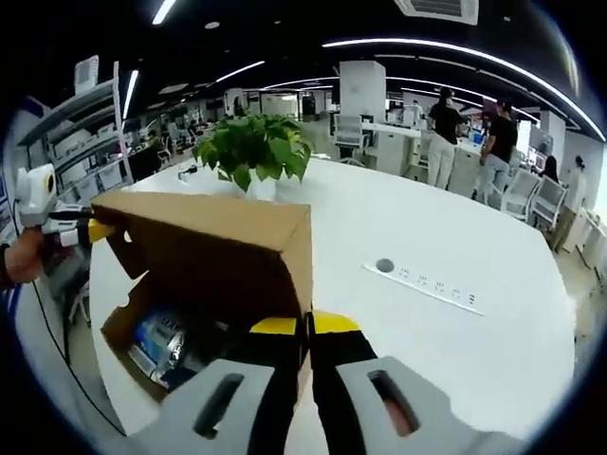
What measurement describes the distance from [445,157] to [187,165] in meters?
2.67

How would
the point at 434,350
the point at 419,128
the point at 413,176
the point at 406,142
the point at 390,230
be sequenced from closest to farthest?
1. the point at 434,350
2. the point at 390,230
3. the point at 406,142
4. the point at 413,176
5. the point at 419,128

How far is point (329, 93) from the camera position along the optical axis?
16.013ft

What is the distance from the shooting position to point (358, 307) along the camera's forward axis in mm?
311

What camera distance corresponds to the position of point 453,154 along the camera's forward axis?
1829 millimetres

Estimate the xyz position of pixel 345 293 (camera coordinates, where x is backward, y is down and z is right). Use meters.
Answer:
(-0.339, 0.125, 0.074)

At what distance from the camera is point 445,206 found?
58.6 cm

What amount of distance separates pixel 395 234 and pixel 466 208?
39.9 centimetres

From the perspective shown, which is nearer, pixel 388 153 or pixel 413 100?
pixel 388 153

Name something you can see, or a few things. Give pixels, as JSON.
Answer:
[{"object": "shoe box", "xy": [128, 336]}]

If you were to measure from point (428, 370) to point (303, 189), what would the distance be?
2.173ft

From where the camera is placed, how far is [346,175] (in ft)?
2.72

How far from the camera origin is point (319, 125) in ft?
16.67

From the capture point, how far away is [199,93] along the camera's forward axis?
14.618 ft

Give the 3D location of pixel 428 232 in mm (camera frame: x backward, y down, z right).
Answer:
(-467, 24, 335)

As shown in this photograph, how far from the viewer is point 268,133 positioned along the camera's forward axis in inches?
19.83

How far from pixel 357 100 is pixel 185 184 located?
5.12 meters

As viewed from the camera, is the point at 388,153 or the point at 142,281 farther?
the point at 388,153
